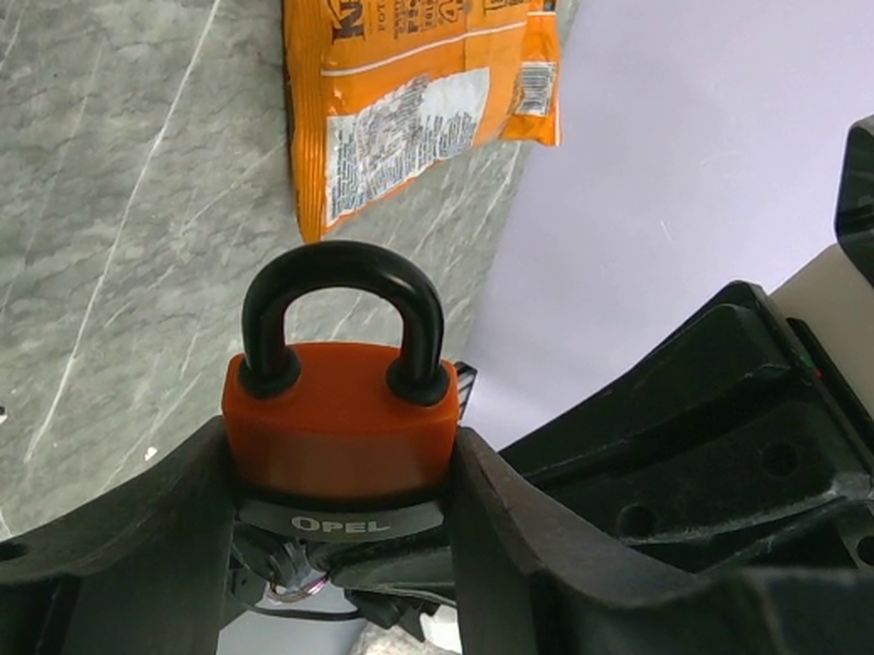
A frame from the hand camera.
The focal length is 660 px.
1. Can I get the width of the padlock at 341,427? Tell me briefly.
Around 42 mm, I'd say.
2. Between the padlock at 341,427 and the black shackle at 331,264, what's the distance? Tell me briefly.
Just about 29 mm.
